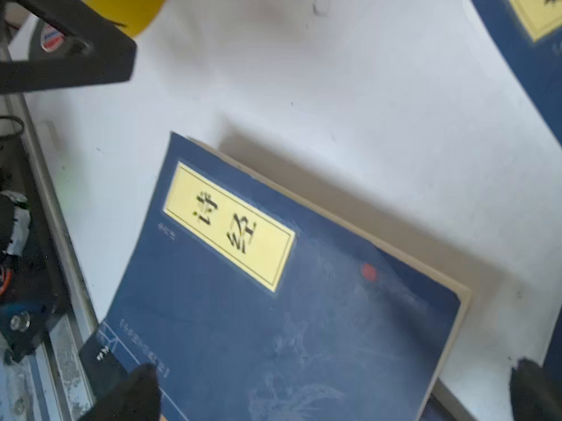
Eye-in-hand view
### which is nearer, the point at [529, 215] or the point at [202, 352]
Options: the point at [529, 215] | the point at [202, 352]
the point at [529, 215]

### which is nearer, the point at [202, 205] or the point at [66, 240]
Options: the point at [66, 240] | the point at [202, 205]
the point at [202, 205]

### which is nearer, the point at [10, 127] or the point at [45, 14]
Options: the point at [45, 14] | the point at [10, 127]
the point at [45, 14]

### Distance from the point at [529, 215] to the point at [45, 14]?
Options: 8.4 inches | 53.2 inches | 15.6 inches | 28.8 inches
8.4 inches

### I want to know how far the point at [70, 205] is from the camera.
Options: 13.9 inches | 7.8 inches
13.9 inches

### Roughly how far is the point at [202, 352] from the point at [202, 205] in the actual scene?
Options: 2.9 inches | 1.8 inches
2.9 inches

